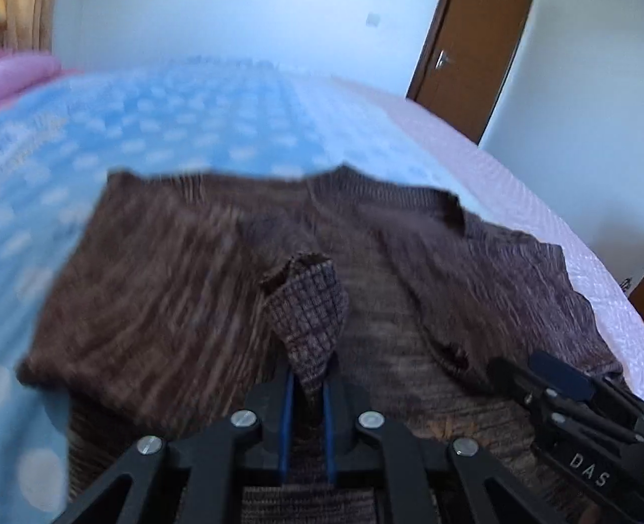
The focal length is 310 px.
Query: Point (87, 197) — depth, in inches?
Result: 7.5
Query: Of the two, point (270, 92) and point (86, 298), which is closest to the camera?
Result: point (86, 298)
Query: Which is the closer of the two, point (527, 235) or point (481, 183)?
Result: point (527, 235)
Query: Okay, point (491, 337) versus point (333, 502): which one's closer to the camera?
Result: point (333, 502)
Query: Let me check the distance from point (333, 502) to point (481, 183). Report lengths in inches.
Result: 19.2
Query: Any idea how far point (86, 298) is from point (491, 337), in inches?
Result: 9.2
